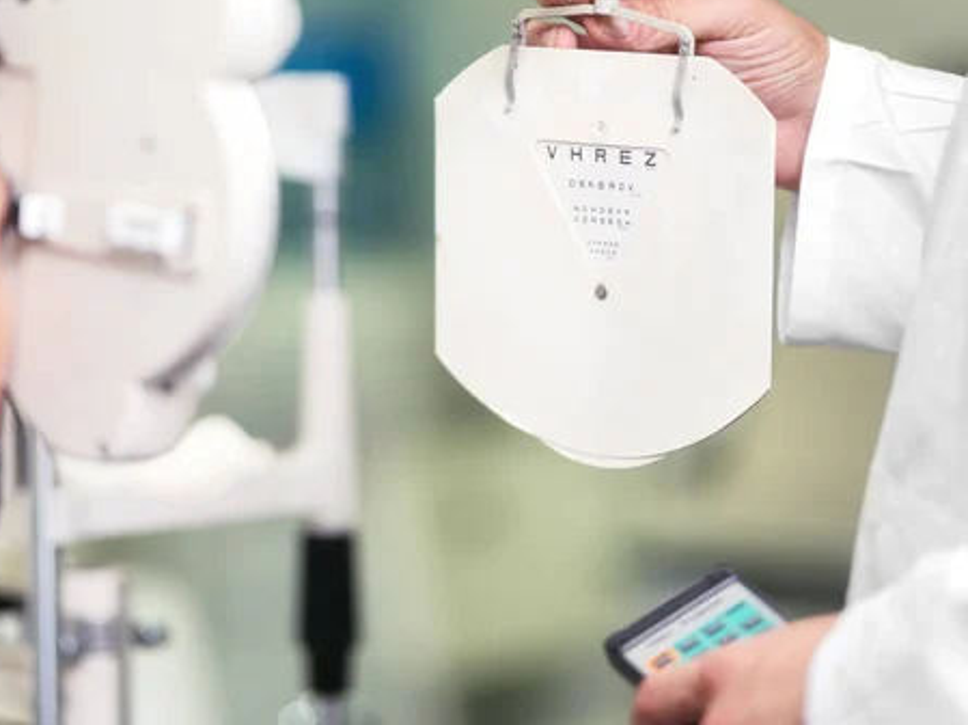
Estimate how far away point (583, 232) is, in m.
1.470
